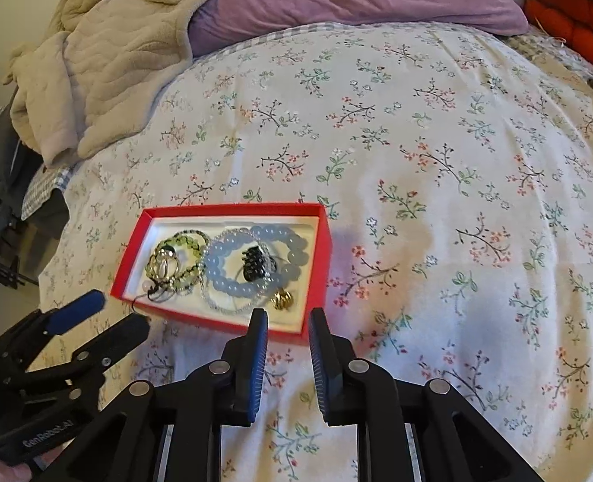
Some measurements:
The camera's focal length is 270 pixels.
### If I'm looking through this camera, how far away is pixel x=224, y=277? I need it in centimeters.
19.3 cm.

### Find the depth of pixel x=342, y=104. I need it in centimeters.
29.5 cm.

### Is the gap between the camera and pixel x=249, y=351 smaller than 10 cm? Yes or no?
Yes.

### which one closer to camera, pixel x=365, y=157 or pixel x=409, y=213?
Pixel x=409, y=213.

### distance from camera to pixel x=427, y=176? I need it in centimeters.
22.8 cm.

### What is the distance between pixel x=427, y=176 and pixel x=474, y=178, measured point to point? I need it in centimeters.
5.1 cm.

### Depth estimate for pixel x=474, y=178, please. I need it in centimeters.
21.4 cm.

